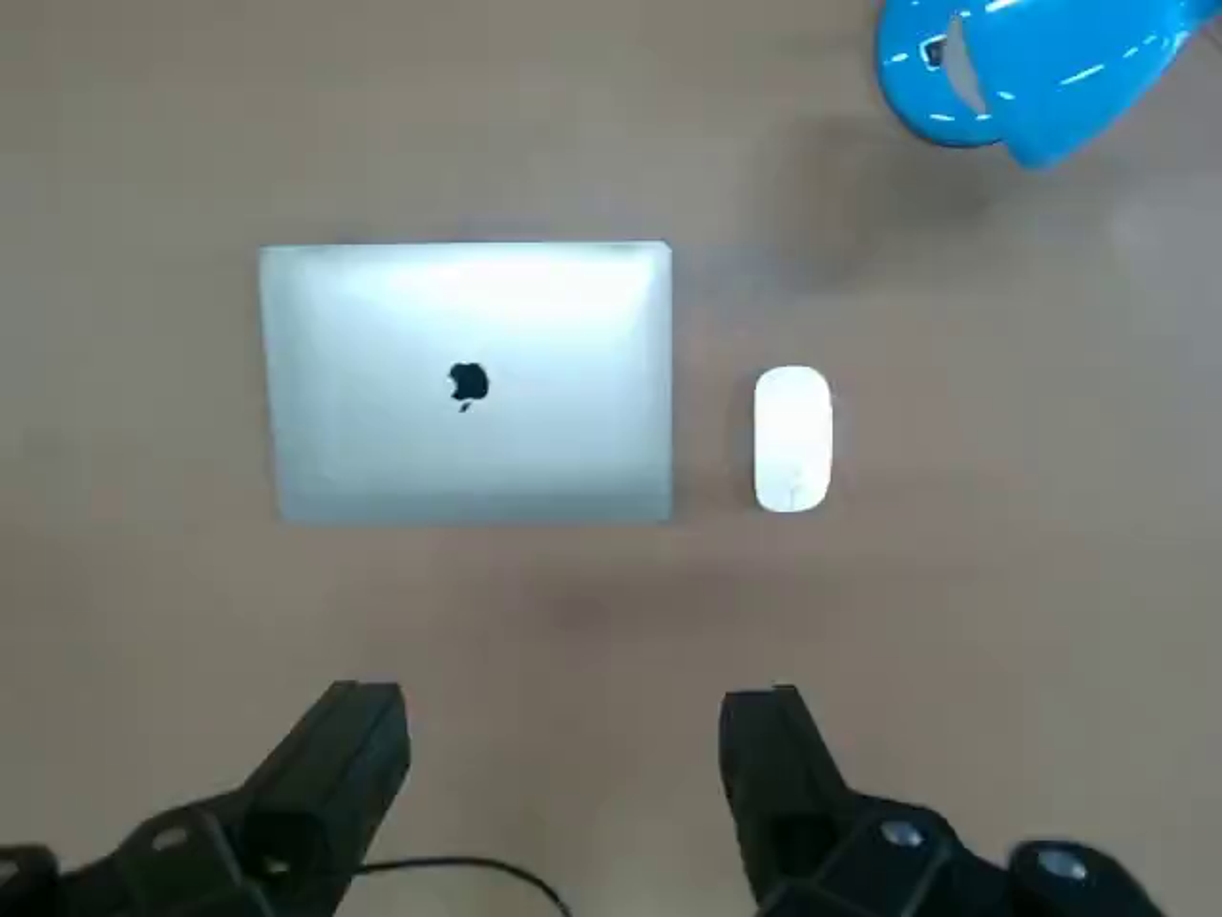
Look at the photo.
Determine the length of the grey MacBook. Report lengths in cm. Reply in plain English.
30.4 cm end to end.

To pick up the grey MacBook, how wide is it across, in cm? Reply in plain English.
roughly 20.9 cm

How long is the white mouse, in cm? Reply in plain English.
Approximately 11.1 cm.

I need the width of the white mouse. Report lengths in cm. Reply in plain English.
That'd be about 5.9 cm.

